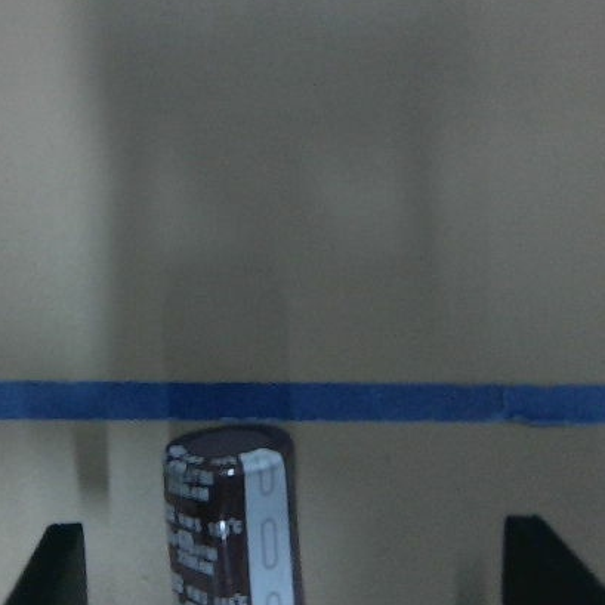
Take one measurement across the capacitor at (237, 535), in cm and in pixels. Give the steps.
Actual span ≈ 2.7 cm
Edge pixels: (169, 540), (296, 531)
Span in pixels = sqrt((296 - 169)^2 + (540 - 531)^2) = 127 px
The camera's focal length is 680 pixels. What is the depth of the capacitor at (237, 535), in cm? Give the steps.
Depth = focal length * actual span / span in pixels = 680 * 2.7 / 127 = 14.5 cm
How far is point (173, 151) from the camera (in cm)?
16.0
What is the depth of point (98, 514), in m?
0.171
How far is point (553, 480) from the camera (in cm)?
16.8
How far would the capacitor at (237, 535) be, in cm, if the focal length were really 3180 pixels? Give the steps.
Depth = focal length * actual span / span in pixels = 3180 * 2.7 / 127 = 67.6 cm
